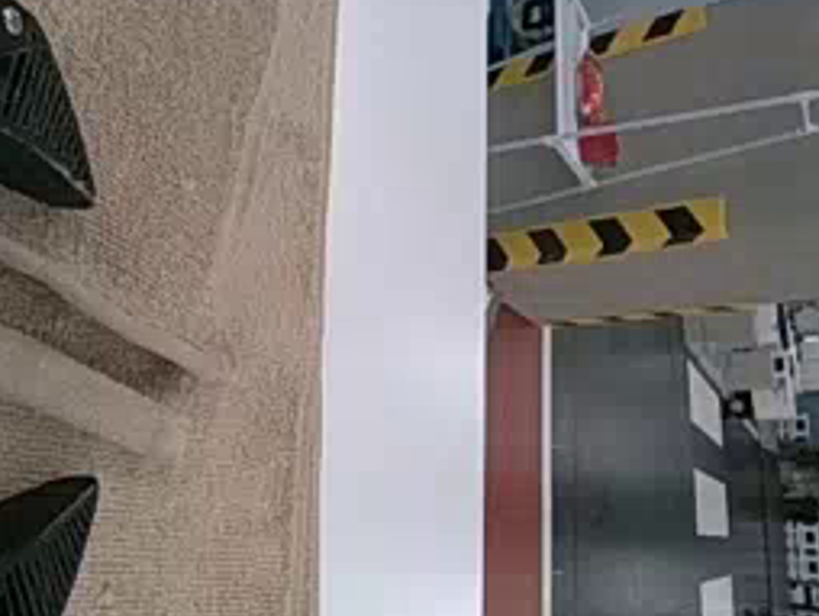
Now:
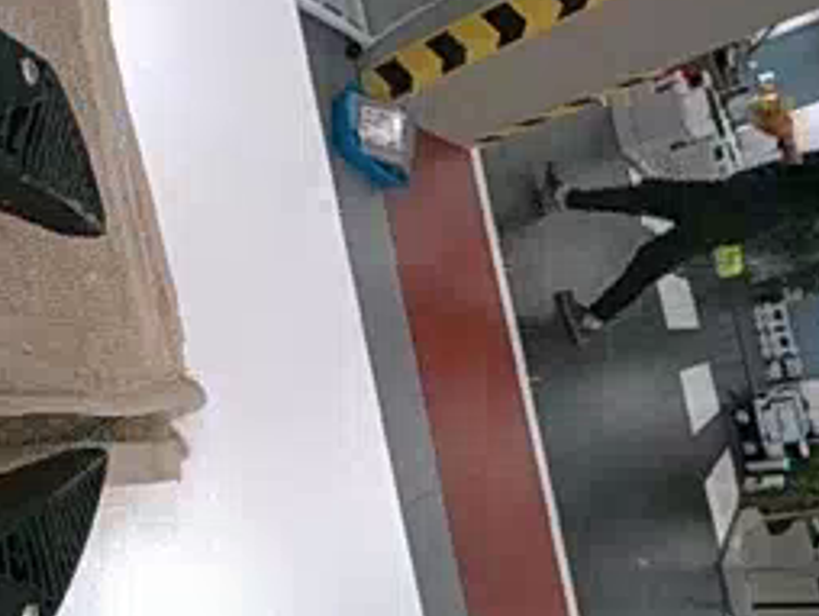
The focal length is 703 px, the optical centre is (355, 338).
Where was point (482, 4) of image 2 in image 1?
[591, 213]
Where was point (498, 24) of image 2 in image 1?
[603, 235]
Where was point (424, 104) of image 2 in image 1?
[511, 284]
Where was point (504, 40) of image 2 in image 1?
[605, 251]
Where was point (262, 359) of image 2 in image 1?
out of view
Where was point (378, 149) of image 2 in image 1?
hidden
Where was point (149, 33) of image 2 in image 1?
[363, 467]
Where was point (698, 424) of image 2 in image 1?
out of view
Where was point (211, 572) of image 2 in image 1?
out of view
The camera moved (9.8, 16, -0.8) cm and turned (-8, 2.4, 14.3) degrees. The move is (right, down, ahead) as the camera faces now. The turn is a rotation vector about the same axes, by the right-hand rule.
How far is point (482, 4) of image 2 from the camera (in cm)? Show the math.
Match in image 1: (591, 213)
Lens distortion: small
Corrected for the turn = (591, 213) rotated by (8, -2.4, -14.3) degrees = (516, 58)
Shift in y = 58 - 4 = 54 px
Pixels from centre = 58 - 338 = -280 px
Depth = (focal length × move down - pixels from centre × move ahead) / shift = (703 × 16 - (-280) × (-0.8)) / 54 = (11248 - 224) / 54 = 11024 / 54 = 204.1 cm
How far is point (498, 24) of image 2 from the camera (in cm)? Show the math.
Match in image 1: (603, 235)
Lens distortion: small
Corrected for the turn = (603, 235) rotated by (8, -2.4, -14.3) degrees = (533, 78)
Shift in y = 78 - 24 = 54 px
Pixels from centre = 78 - 338 = -260 px
Depth = (focal length × move down - pixels from centre × move ahead) / shift = (703 × 16 - (-260) × (-0.8)) / 54 = (11248 - 208) / 54 = 11040 / 54 = 204.4 cm
